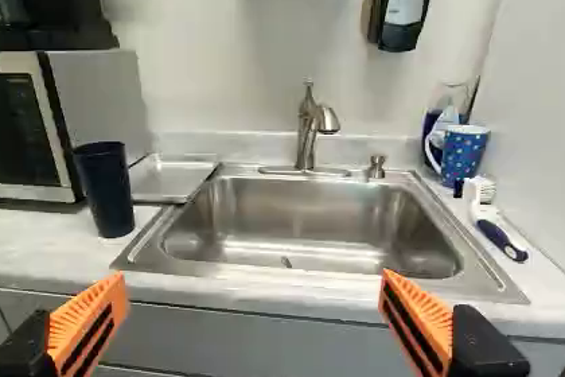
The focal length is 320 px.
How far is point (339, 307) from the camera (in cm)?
44.9
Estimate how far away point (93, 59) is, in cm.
68.9
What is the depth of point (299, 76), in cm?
88.8
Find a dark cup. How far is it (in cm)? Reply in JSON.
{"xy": [101, 163], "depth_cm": 54.0}
